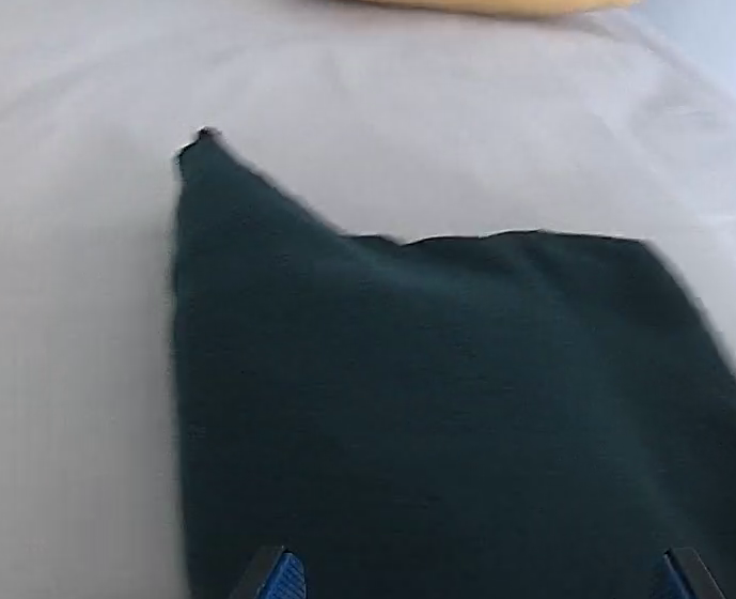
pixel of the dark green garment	<475, 447>
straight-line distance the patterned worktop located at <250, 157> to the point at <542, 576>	Not found.
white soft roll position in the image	Not in view.
